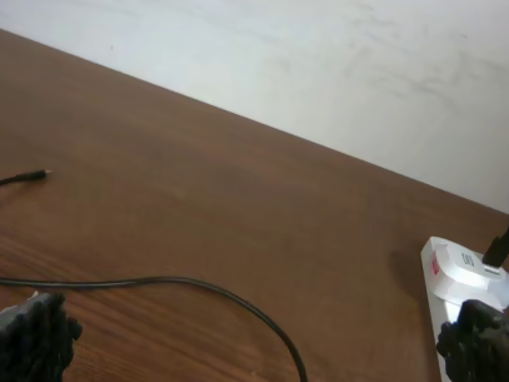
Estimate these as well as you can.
To line up with the black plug @ <499, 248>, the gripper must shift right.
The axial distance from the jaws to the black plug @ <499, 248> is 22 centimetres.
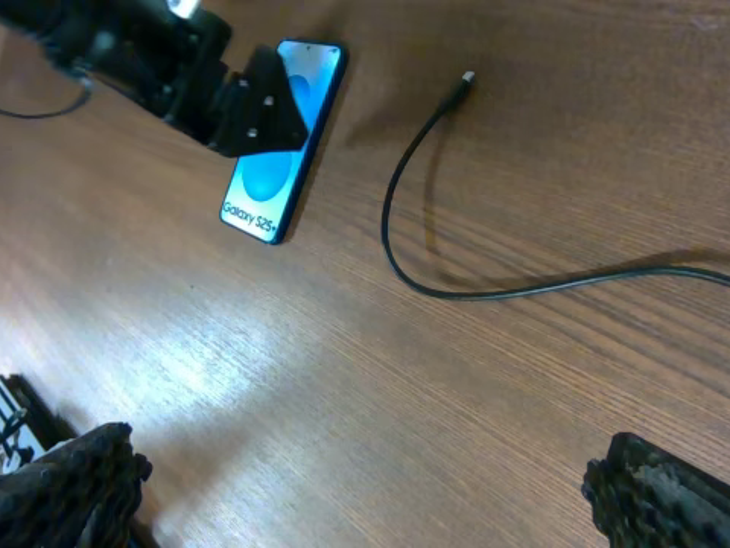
The axial distance from the jaws to the charger @ <385, 229> is 23 centimetres.
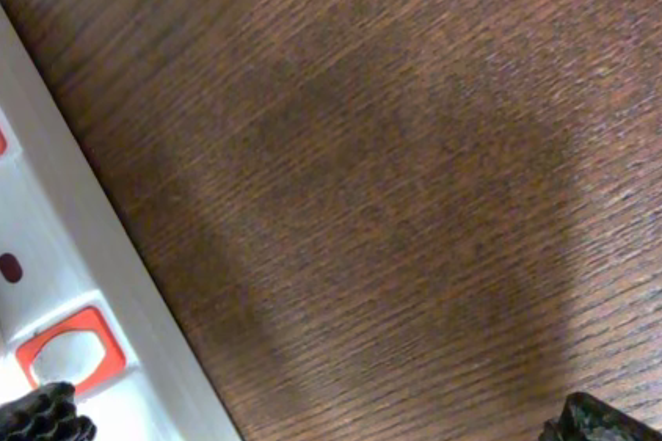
The axial distance from the jaws to the red switch @ <72, 350> is 2 centimetres.
